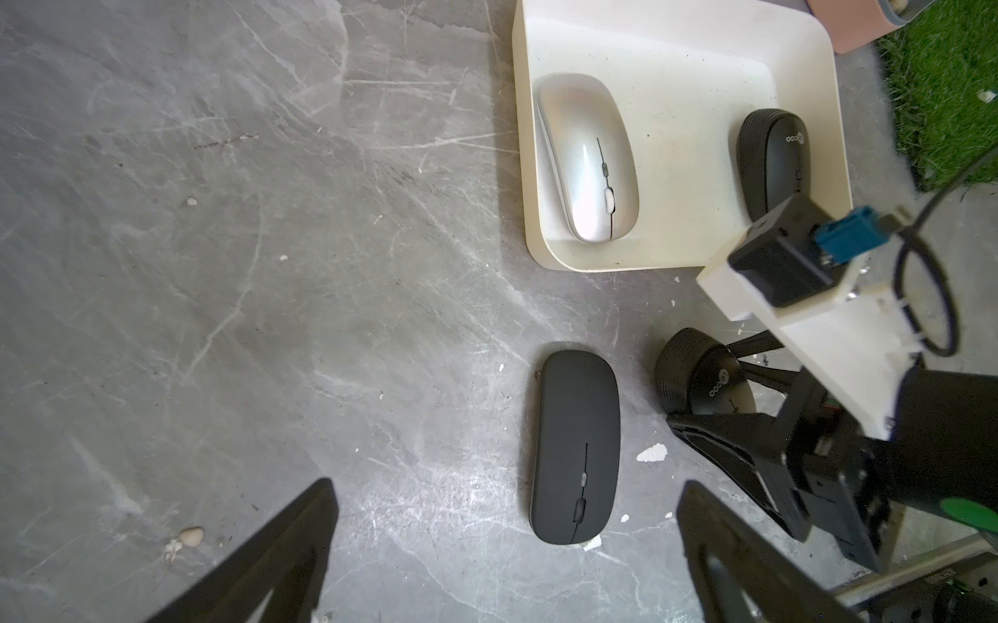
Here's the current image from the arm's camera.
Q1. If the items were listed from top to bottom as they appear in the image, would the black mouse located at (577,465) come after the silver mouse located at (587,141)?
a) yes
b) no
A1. a) yes

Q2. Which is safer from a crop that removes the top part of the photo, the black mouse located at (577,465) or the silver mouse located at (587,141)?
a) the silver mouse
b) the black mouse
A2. b) the black mouse

